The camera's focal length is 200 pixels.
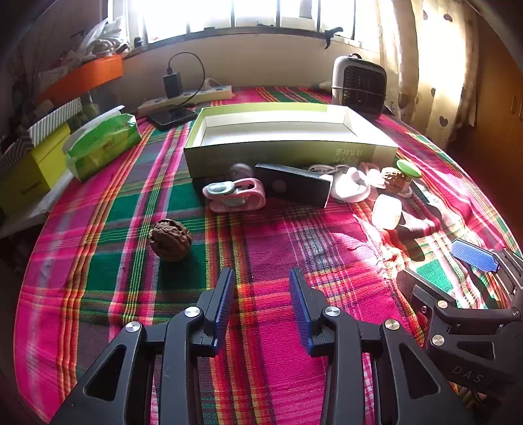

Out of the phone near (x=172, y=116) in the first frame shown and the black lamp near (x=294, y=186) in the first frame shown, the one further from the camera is the phone.
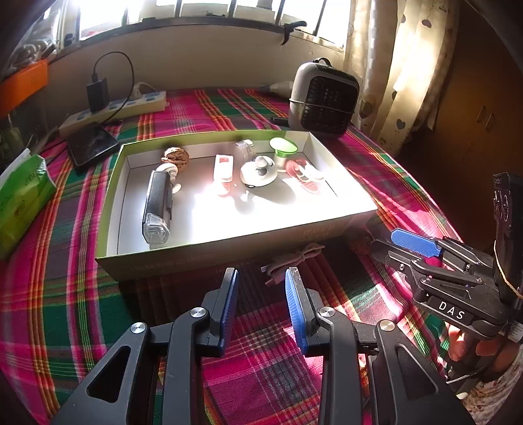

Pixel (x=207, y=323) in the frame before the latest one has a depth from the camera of 7 centimeters.
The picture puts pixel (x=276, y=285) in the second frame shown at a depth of 15 centimeters.
